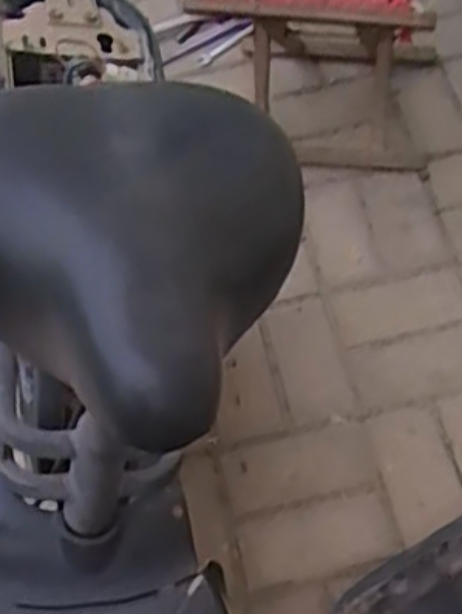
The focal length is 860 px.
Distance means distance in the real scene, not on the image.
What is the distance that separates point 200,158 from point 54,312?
12.9cm

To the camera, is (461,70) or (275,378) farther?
(461,70)

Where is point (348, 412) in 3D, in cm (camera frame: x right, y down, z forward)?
(16.3, 14.7, 118.5)

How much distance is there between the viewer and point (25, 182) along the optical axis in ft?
1.673

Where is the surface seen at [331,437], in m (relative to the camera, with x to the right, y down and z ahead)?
(0.137, 0.178, 1.163)

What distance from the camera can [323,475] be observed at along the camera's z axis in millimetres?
1133

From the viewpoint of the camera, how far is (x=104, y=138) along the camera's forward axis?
0.521 m

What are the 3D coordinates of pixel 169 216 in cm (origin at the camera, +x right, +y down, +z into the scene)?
(-3.5, -5.1, 49.8)

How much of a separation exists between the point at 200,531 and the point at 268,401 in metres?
0.216

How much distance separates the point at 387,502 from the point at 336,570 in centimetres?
11.1

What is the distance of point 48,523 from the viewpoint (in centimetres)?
77.7

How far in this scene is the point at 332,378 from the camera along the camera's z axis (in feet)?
4.039

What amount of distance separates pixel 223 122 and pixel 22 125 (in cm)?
11.9

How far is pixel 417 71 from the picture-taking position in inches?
59.66

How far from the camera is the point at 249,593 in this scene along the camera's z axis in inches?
41.62

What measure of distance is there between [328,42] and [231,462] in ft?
2.555

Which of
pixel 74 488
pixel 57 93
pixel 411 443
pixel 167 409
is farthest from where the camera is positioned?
pixel 411 443

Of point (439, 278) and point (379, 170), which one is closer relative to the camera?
point (439, 278)

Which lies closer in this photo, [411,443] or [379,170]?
[411,443]

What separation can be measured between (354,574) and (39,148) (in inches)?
28.88

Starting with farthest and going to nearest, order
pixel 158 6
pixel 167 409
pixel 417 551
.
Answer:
pixel 158 6, pixel 417 551, pixel 167 409

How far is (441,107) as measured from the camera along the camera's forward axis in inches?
57.92

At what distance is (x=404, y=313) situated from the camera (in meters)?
1.255
